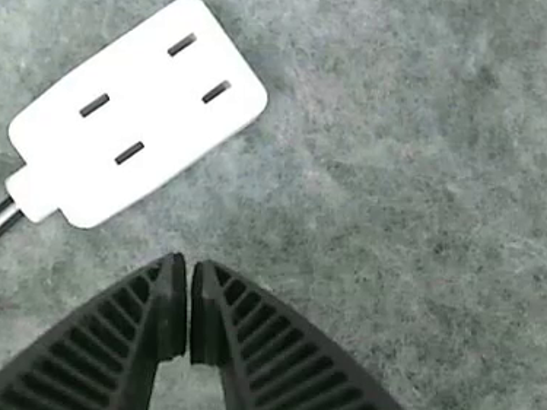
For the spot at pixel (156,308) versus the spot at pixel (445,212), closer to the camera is the spot at pixel (156,308).
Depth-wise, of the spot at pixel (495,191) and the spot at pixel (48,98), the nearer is the spot at pixel (48,98).
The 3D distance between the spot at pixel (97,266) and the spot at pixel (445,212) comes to 87 mm.
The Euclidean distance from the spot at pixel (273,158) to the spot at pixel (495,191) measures 58 mm.
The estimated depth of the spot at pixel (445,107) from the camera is 171 mm.
